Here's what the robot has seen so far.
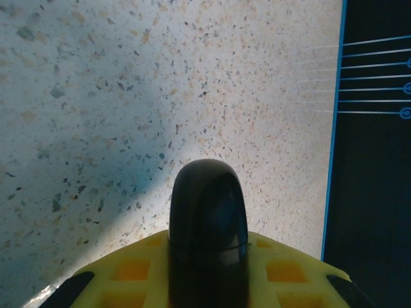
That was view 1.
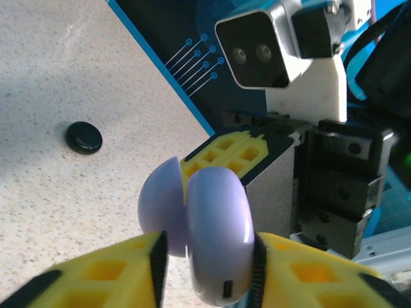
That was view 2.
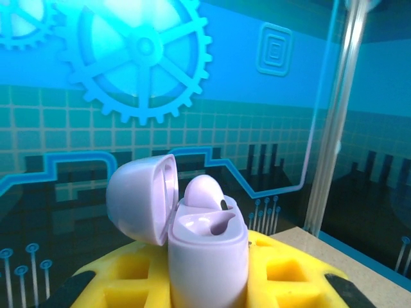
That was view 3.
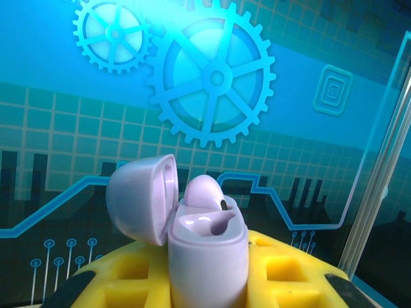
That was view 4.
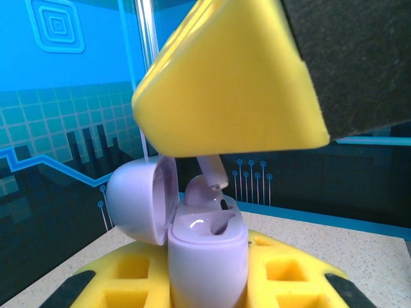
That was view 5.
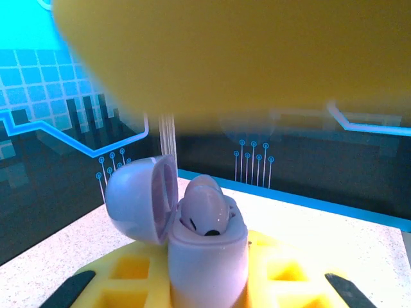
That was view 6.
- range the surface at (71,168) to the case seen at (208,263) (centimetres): 64
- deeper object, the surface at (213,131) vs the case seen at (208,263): surface at (213,131)
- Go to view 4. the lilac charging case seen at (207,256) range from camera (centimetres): 5
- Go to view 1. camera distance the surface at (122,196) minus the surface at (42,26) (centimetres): 3
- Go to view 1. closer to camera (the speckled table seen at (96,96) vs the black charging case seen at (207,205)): black charging case
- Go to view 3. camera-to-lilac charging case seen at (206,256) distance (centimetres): 5
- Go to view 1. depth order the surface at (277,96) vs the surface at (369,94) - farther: surface at (369,94)
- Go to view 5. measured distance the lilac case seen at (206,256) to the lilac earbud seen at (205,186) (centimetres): 3
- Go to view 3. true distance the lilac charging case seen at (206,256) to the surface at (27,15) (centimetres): 47
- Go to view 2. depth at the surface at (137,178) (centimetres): 39
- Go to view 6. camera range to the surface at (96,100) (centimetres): 63
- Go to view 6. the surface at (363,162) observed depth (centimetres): 61
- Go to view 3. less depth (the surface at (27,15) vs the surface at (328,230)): surface at (27,15)
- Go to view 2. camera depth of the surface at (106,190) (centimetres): 34
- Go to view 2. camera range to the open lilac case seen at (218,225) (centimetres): 7
